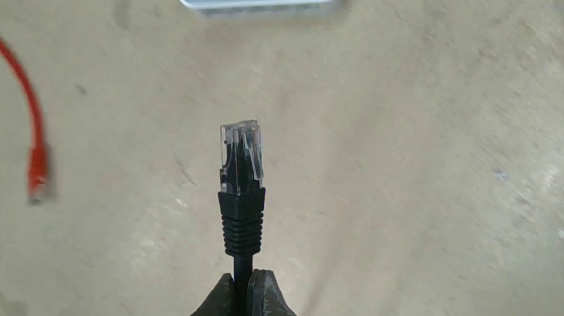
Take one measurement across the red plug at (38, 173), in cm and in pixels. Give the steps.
Physical size: about 4.4 cm
Opposite edges: (38, 145), (38, 203)
Apparent size = 203 - 145 = 58 px
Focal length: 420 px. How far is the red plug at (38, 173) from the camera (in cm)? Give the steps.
Distance from the camera = focal length * physical size / apparent size = 420 * 4.4 / 58 = 31.9 cm
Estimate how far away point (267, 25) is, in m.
0.279
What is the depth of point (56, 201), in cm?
31.6
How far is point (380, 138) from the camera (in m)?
0.270
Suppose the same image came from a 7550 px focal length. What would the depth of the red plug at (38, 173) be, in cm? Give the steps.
Distance from the camera = focal length * physical size / apparent size = 7550 * 4.4 / 58 = 572.8 cm
